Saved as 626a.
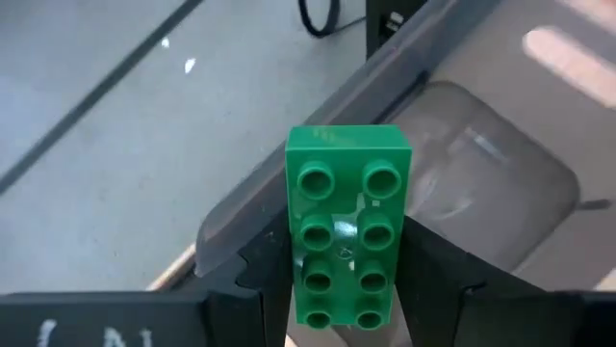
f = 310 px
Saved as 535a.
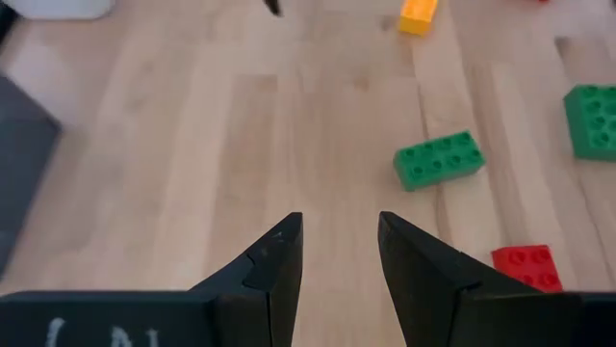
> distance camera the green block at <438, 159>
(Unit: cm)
24.9
